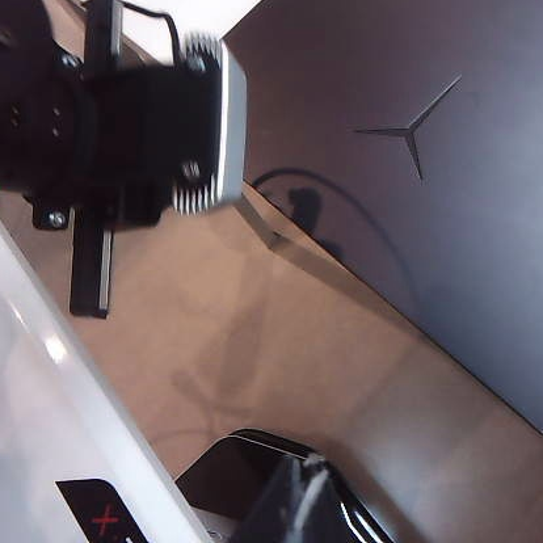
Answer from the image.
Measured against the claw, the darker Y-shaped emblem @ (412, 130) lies right.
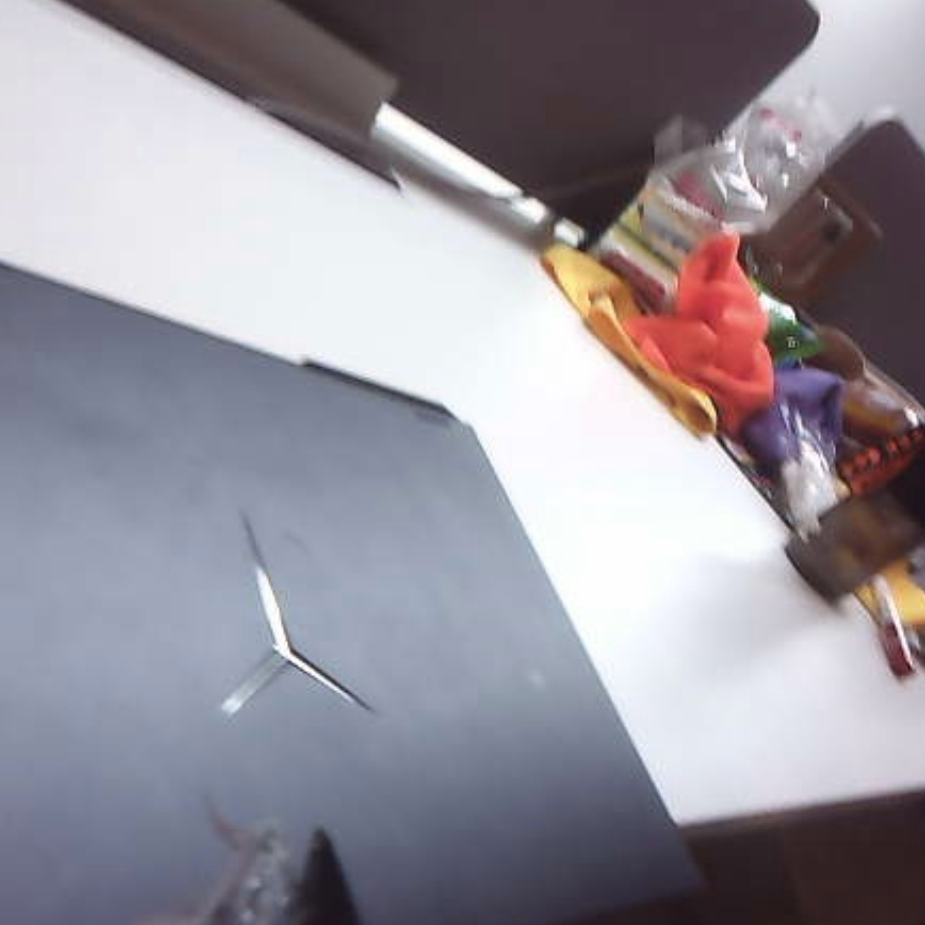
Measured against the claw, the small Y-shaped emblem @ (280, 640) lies left.
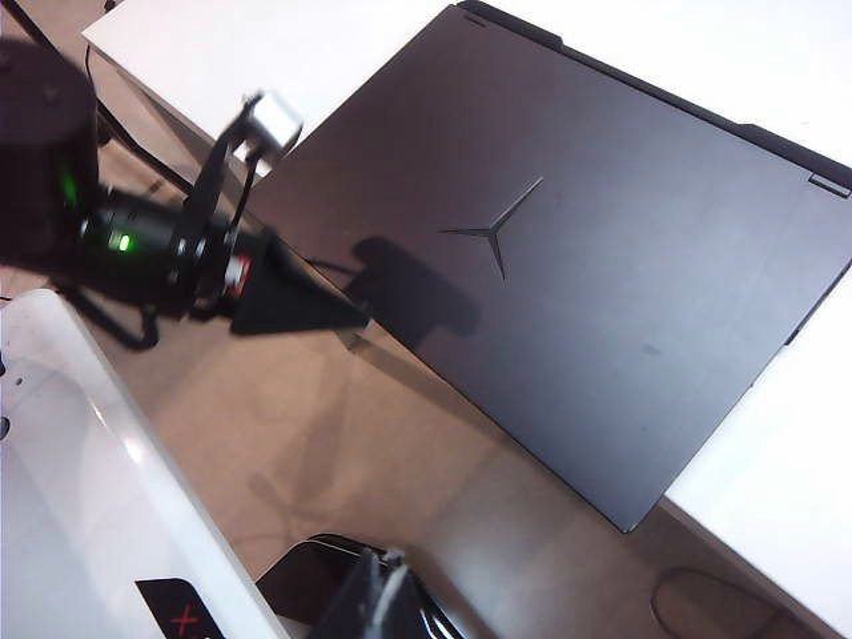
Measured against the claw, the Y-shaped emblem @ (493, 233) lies right.
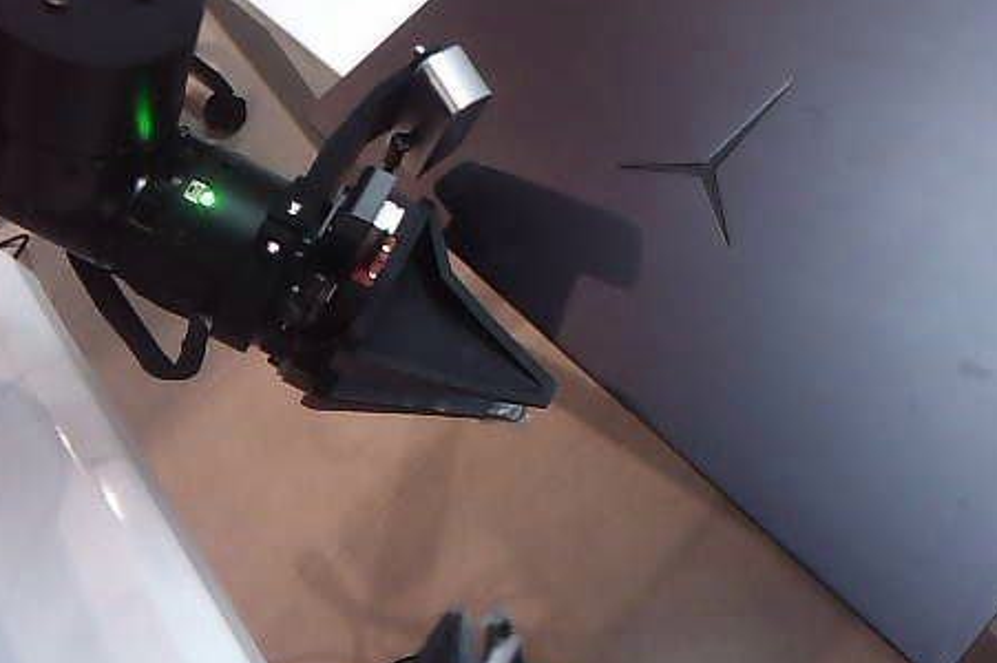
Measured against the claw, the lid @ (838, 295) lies right.
